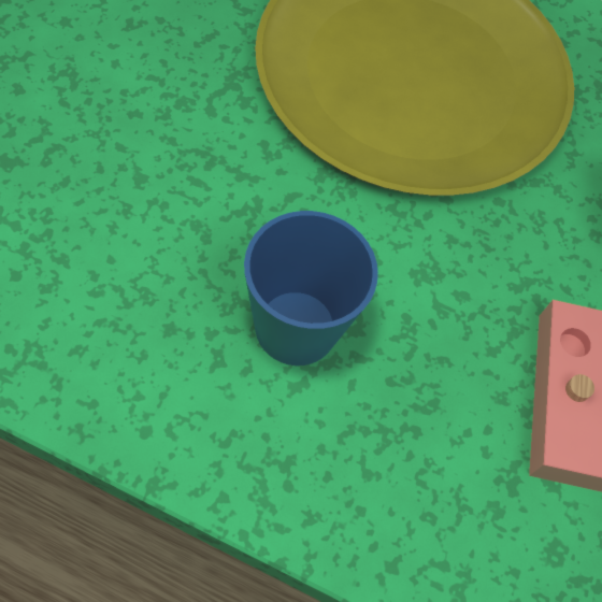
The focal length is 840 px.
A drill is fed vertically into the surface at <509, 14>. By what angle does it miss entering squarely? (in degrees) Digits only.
20
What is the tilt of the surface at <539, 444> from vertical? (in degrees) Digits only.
0
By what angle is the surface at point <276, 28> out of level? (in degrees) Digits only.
24
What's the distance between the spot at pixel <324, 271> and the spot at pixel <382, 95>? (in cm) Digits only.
17
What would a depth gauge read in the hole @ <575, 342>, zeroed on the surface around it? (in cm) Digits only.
1
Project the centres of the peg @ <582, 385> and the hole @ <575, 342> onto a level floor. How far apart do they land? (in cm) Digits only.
3
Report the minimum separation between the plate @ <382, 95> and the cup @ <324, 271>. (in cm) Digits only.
8
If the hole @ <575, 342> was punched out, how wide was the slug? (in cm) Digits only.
2
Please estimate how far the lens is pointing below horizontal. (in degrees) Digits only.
62
